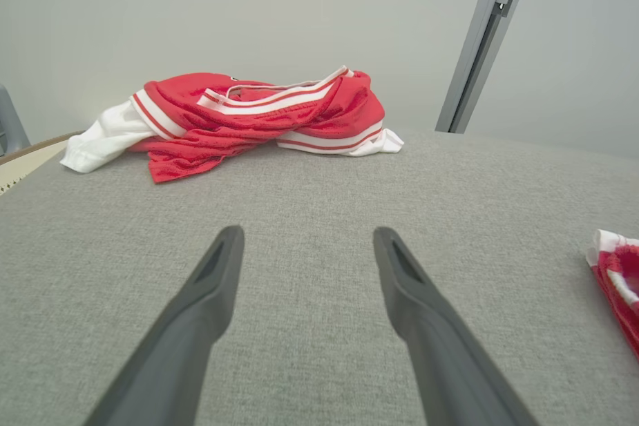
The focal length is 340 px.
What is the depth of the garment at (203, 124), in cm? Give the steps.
Real size: about 29.9 cm
Edges: (68, 141), (378, 102)
Apparent size = sqrt((378 - 68)^2 + (141 - 102)^2) = 312 px
Depth = focal length * real size / apparent size = 340 * 29.9 / 312 = 32.6 cm
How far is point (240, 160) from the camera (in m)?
0.313
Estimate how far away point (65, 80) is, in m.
0.723
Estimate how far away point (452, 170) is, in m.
0.326
